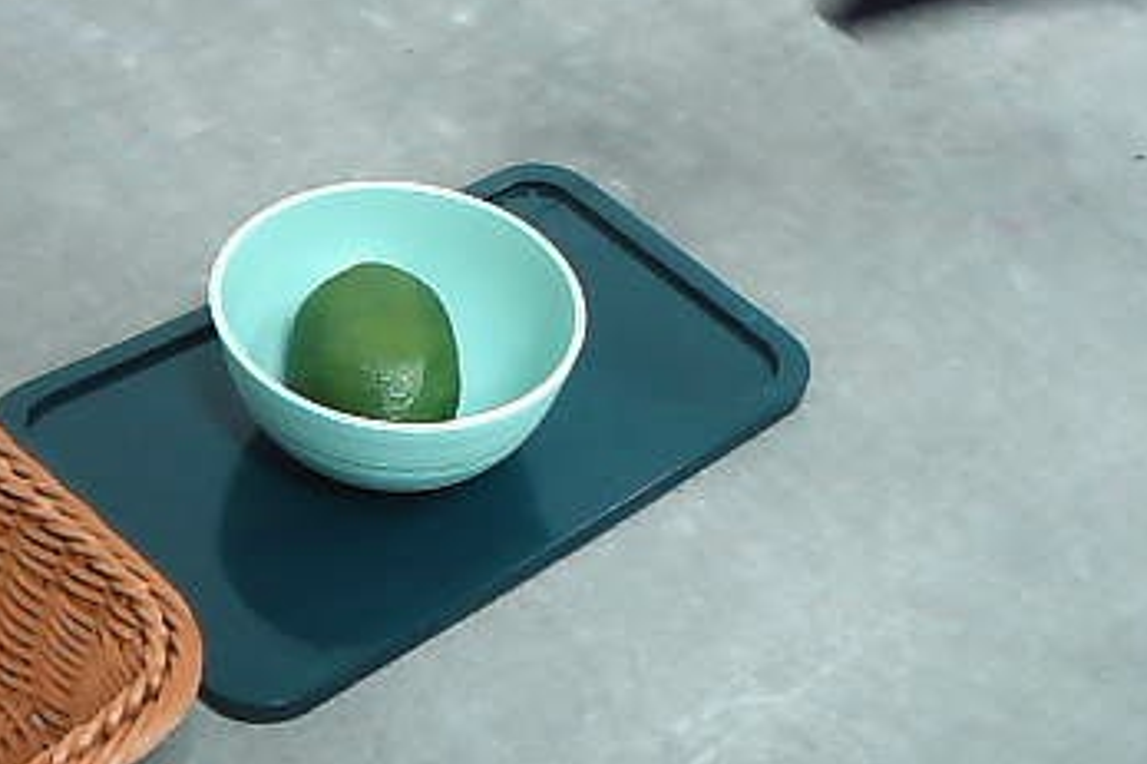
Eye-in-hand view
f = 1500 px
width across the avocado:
5 centimeters
